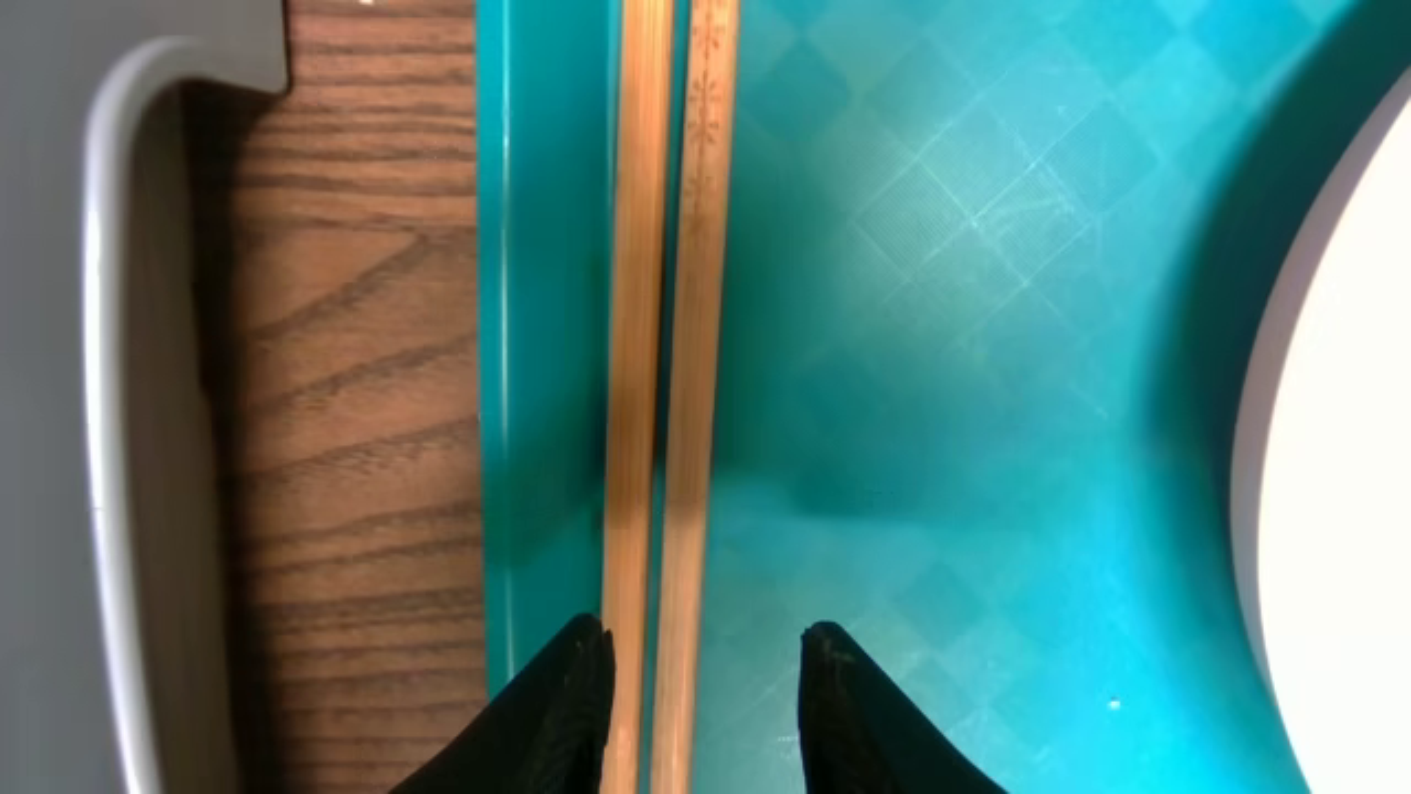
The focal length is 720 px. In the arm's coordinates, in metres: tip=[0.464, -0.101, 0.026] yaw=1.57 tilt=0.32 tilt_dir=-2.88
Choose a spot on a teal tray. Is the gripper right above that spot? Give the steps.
Teal tray: at (1030, 166)
Going straight down, the gripper lands at: (716, 569)
Error right in the picture ≈ 0.047 m
Error up in the picture ≈ 0.066 m
Picture right, in the arm's axes = (cos(yaw), sin(yaw)) = (cos(1.57), sin(1.57)) = (0.001, 1.000)
Picture up, in the arm's axes = (-sin(yaw), cos(yaw)) = (-1.000, 0.001)
Move = error right × picture right + error up × picture up = 0.047 × (0.001, 1.000) + 0.066 × (-1.000, 0.001) = (-0.066, 0.047) m
Goal = tip + move = (0.464, -0.101) + (-0.066, 0.047) = (0.398, -0.054) m
Length of the move = √((-0.066)² + 0.047²) = 0.081 m
Lined up (within 0.02 m)? 0.081 ≥ 0.02, so no
